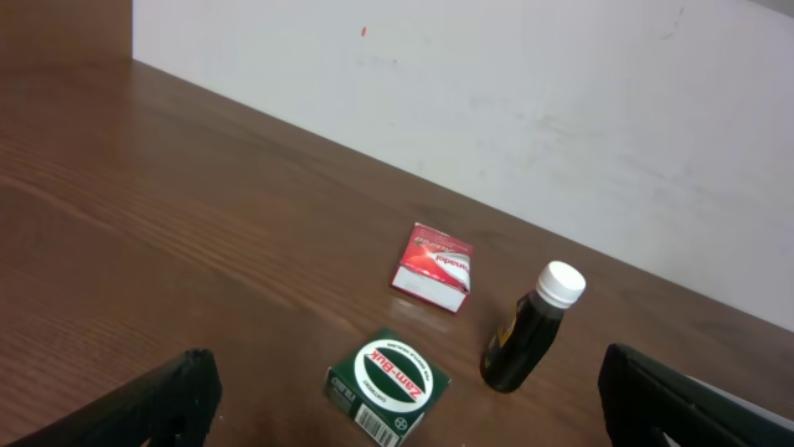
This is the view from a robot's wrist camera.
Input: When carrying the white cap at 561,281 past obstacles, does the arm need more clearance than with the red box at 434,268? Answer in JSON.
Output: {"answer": "no"}
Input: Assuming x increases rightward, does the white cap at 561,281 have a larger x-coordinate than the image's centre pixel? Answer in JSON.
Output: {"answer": "yes"}
